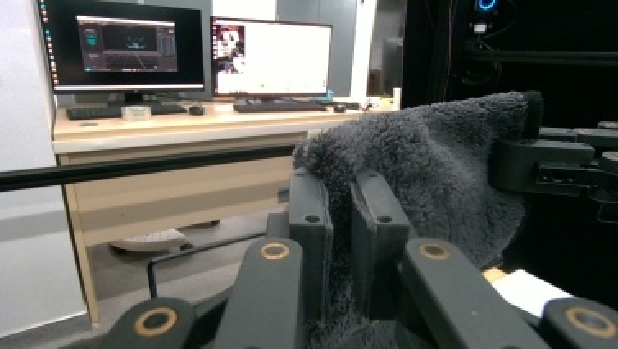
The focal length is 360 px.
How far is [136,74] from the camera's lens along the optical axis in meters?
1.50

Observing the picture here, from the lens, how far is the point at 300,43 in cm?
178.6

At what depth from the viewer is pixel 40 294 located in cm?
116.4

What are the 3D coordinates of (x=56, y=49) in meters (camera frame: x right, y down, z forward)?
(-0.973, -0.481, 1.328)

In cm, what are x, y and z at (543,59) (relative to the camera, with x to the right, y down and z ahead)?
(79.8, -39.2, 123.3)

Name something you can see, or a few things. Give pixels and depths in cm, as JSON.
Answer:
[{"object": "fluffy towel", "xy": [431, 167], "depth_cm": 13.7}]

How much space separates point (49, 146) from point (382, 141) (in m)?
1.24

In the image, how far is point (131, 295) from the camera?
1.47m

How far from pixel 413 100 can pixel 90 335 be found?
1.54 meters

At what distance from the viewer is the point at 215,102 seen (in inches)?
69.31

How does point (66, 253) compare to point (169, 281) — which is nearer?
point (66, 253)

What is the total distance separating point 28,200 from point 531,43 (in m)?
1.79

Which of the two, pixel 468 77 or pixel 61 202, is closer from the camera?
pixel 61 202

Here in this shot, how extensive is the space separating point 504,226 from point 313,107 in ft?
5.34

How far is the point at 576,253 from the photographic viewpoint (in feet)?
4.14

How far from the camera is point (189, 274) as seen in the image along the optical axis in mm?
1644

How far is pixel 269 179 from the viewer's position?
158.9 centimetres

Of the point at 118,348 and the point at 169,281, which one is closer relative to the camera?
the point at 118,348
